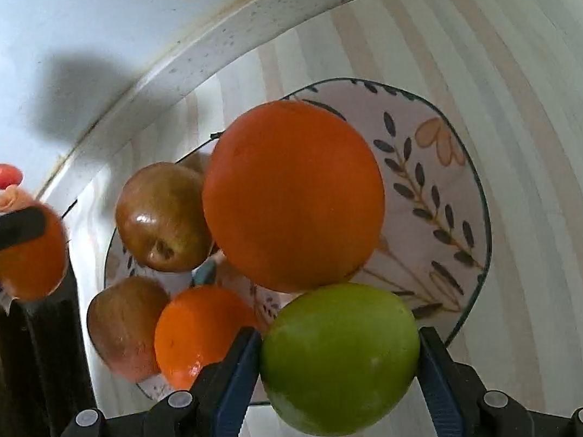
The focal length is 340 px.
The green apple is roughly 5 cm across.
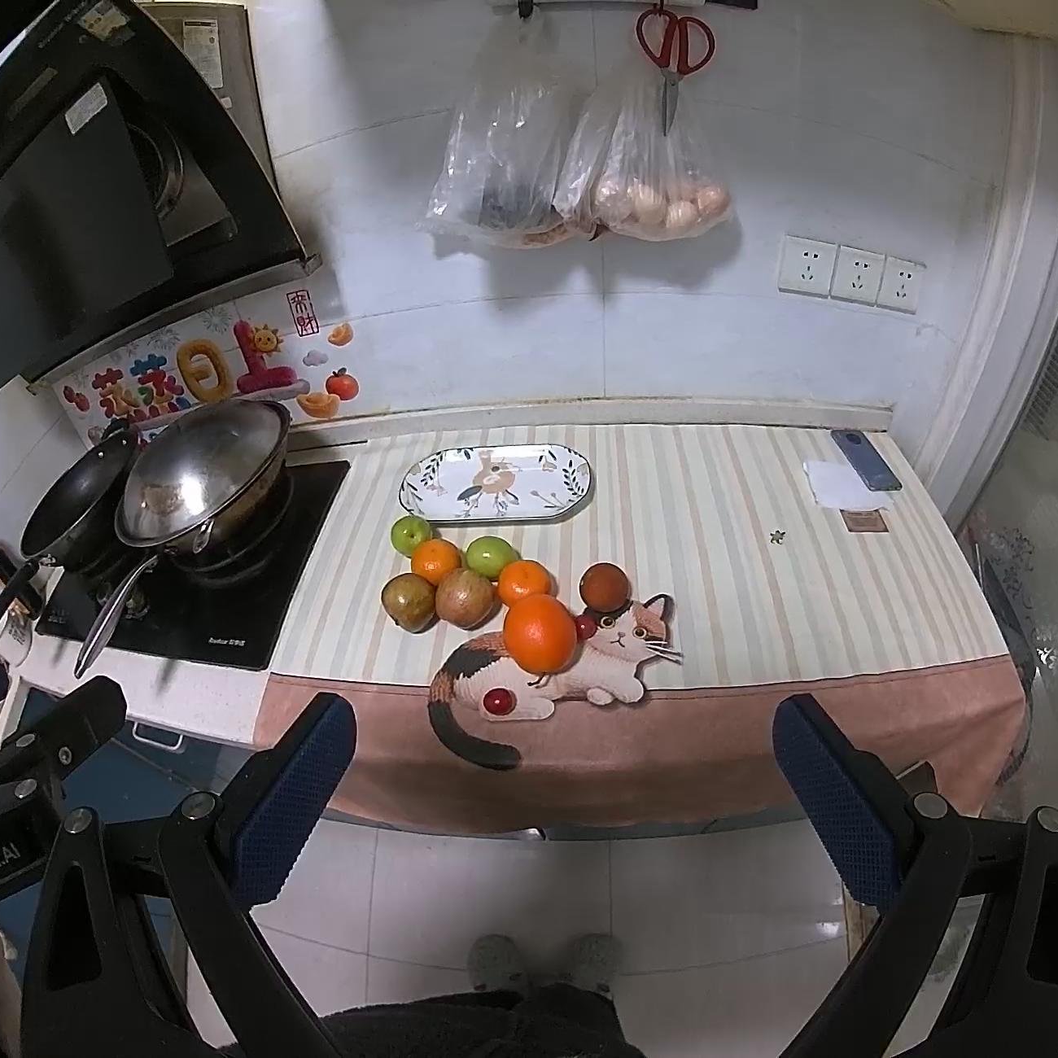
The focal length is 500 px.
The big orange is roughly 8 cm across.
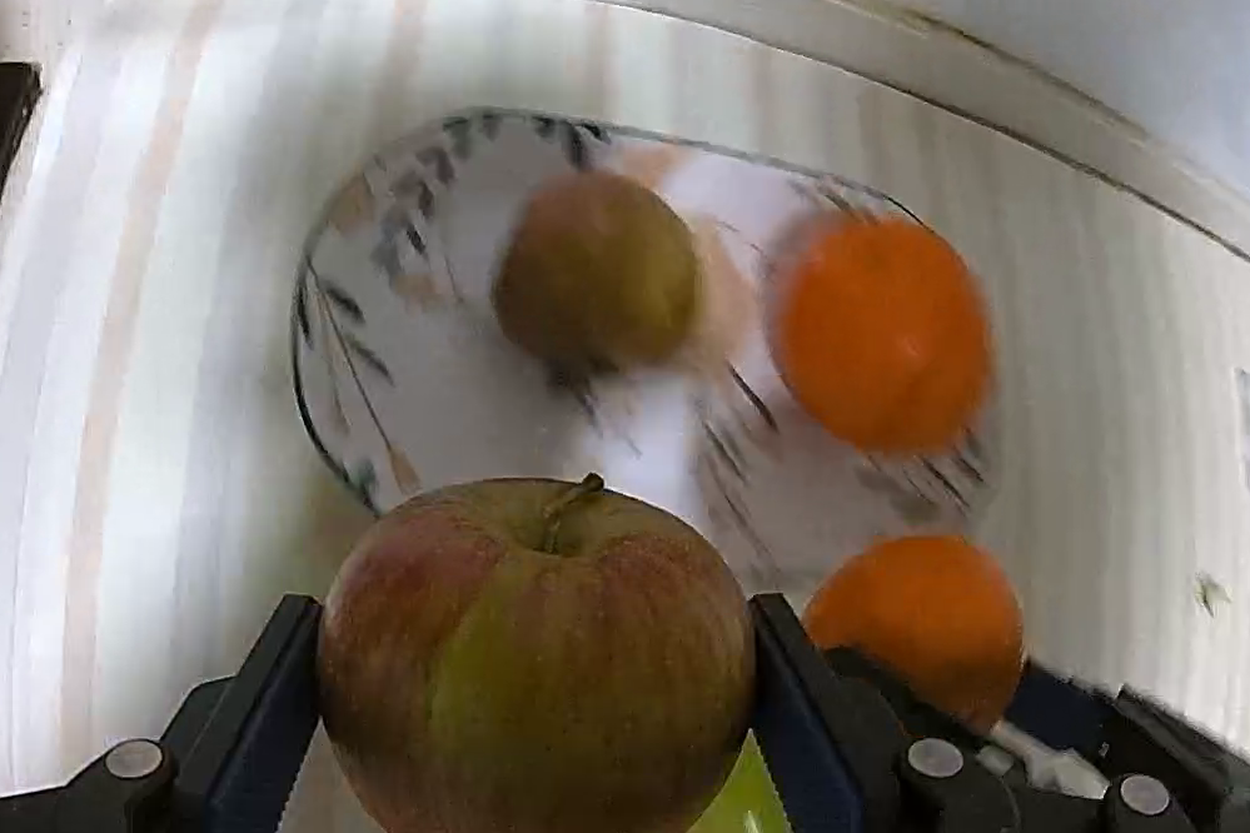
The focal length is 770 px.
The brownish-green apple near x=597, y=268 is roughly 6 cm across.
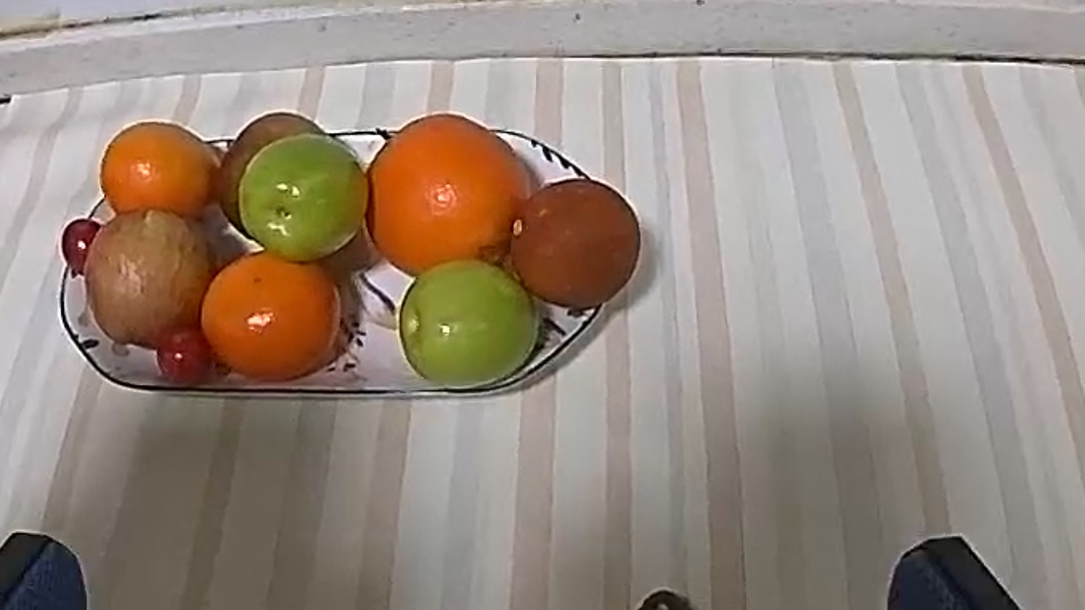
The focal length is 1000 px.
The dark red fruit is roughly 5 cm across.
